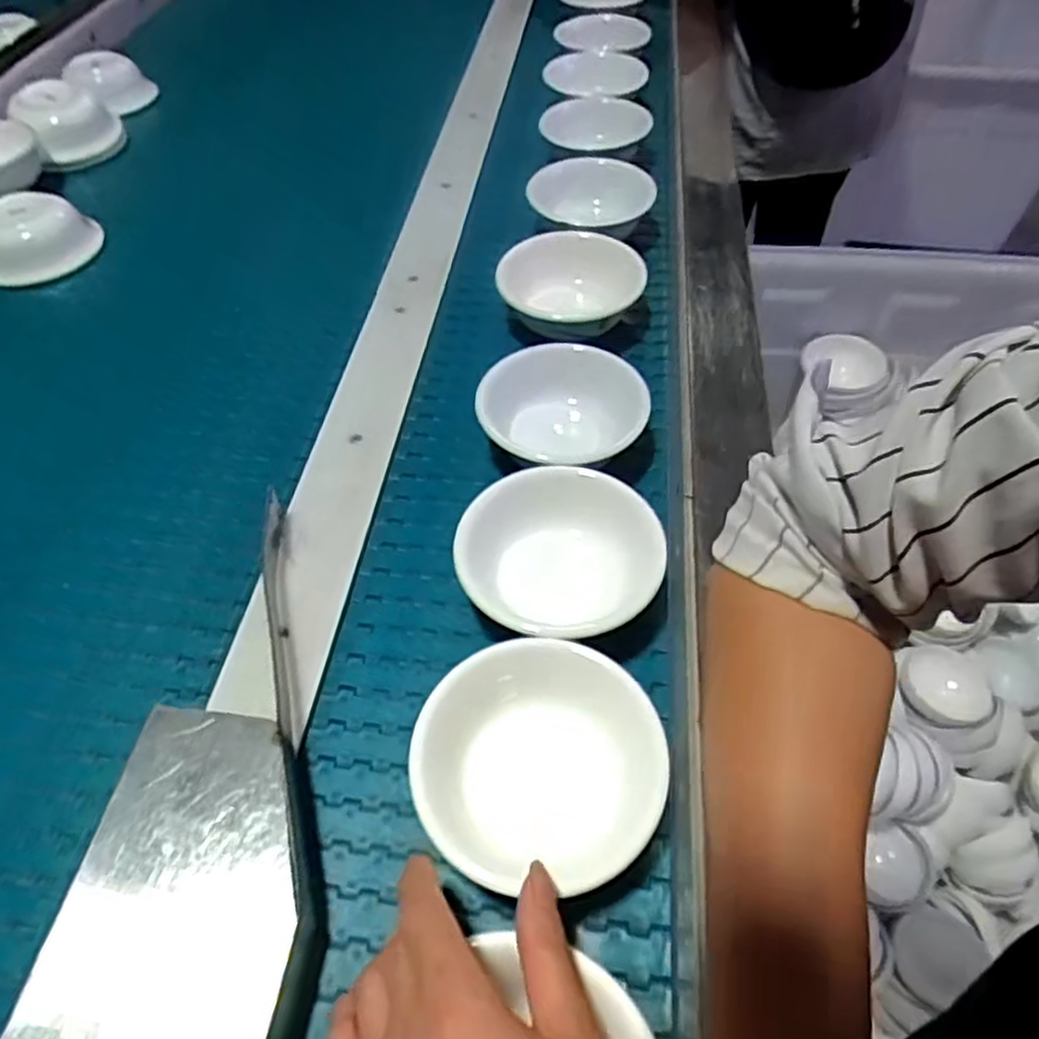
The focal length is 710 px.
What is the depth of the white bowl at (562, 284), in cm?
57.3
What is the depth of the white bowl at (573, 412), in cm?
48.5
